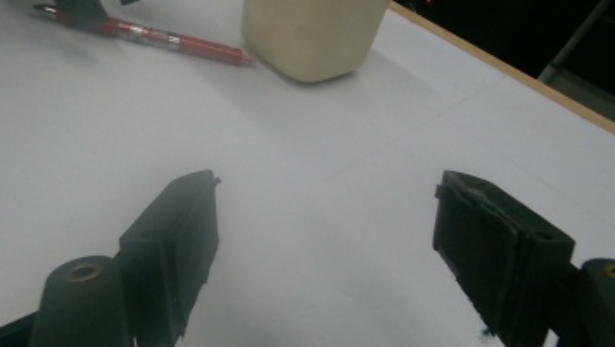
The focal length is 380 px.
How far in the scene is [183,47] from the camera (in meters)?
0.259

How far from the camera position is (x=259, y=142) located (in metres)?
0.214

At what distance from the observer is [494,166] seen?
25.9 cm

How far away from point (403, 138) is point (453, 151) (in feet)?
0.120

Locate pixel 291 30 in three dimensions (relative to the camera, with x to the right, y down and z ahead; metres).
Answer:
(-0.011, -0.091, 0.242)

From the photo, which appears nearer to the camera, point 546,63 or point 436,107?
point 436,107

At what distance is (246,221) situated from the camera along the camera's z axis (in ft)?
0.558

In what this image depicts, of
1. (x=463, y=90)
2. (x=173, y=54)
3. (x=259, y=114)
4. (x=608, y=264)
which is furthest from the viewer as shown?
(x=463, y=90)

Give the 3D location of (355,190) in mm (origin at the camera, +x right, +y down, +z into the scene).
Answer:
(26, 10, 205)

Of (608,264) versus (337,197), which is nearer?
(608,264)

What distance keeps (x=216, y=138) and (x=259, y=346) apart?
11.5 centimetres

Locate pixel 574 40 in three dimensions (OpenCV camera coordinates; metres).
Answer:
(0.929, -0.463, 1.342)

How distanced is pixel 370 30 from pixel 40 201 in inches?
8.83

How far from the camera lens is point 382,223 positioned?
19.2 cm

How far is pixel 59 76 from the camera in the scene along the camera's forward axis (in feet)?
0.691

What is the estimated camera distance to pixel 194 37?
0.283m

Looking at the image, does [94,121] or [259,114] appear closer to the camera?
[94,121]

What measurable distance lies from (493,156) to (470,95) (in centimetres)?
8.6

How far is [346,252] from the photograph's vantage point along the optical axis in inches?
6.79

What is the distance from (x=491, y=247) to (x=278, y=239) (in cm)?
10.4

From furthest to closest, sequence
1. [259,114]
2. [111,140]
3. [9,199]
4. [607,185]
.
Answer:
[607,185], [259,114], [111,140], [9,199]

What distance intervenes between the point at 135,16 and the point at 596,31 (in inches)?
60.93

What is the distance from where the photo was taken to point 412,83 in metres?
0.320
